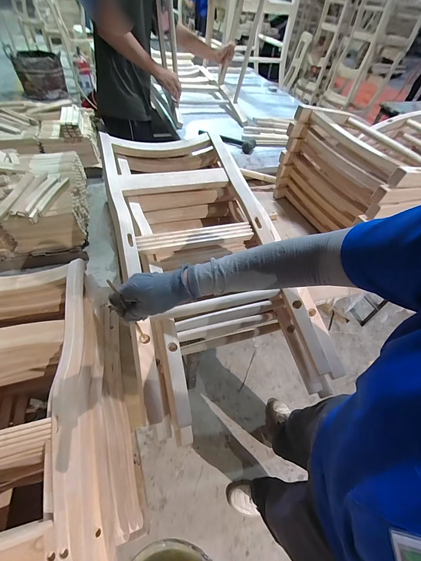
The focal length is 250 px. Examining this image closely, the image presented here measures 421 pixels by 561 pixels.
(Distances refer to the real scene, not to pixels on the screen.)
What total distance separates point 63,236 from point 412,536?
2070 mm

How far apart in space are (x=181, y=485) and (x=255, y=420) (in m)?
0.425

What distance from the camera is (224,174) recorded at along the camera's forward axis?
2.753ft

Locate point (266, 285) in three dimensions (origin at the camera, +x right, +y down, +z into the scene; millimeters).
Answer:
(84, 12, 375)

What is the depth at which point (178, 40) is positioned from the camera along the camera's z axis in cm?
165.6

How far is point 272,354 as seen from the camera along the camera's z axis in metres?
1.376

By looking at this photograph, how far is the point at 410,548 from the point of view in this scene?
0.155 meters

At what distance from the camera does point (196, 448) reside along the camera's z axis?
105.5 centimetres

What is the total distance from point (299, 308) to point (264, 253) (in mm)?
245

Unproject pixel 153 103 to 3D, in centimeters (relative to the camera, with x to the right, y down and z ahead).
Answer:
(-38.6, -119.0, 185.4)

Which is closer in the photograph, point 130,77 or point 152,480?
point 152,480

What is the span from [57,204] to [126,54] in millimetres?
970

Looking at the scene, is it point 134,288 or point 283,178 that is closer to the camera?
point 134,288

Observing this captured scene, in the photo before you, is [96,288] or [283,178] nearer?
[96,288]

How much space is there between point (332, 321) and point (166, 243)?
150.6cm

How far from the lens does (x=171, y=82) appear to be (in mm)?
1428

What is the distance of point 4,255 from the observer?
5.728ft

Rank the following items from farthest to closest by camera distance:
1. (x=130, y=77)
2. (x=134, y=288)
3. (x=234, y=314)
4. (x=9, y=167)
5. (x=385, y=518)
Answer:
(x=9, y=167)
(x=130, y=77)
(x=234, y=314)
(x=134, y=288)
(x=385, y=518)

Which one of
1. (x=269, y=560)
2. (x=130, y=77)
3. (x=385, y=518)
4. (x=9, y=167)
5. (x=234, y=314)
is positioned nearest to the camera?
(x=385, y=518)

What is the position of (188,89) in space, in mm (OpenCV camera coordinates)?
(-147, -1272, 1845)

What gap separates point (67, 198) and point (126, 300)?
1.833m

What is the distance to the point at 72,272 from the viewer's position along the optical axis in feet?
2.794

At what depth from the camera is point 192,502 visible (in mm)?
937
